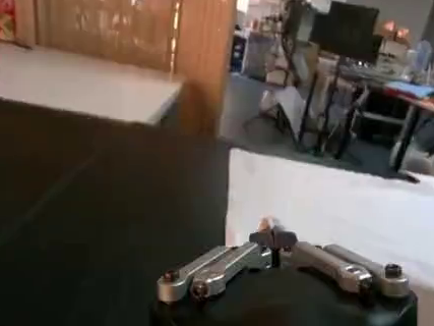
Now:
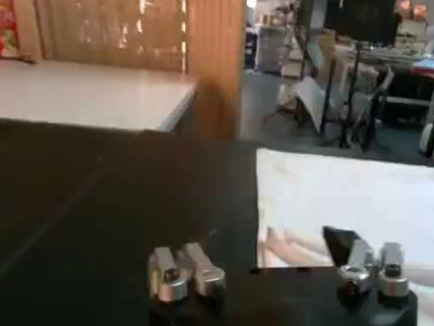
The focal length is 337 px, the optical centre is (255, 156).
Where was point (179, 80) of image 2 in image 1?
[166, 79]
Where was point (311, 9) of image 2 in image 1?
[299, 22]
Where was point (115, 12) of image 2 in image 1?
[109, 4]
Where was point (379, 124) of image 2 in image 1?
[354, 138]
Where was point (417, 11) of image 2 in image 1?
[400, 33]
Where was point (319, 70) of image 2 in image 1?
[302, 81]
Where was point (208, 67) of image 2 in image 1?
[195, 67]
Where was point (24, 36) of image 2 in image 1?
[21, 21]
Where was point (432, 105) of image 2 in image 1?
[405, 124]
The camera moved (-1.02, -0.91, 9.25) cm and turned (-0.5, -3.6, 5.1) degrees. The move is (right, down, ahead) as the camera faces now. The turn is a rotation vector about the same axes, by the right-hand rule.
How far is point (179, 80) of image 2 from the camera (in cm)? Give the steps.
In image 1: (166, 79)
Lens distortion: small
Without the rotation = (166, 79) rotated by (0.5, 3.6, -5.1) degrees = (182, 84)
Disparity in y = 84 - 80 = 4 px, too small to triangulate
Depth ≈ 98.5 cm
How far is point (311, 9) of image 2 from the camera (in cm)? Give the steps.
In image 1: (299, 22)
Lens distortion: small
Without the rotation = (299, 22) rotated by (0.5, 3.6, -5.1) degrees = (308, 13)
Disparity in y = 13 - 9 = 4 px, too small to triangulate
Depth ≈ 285.3 cm
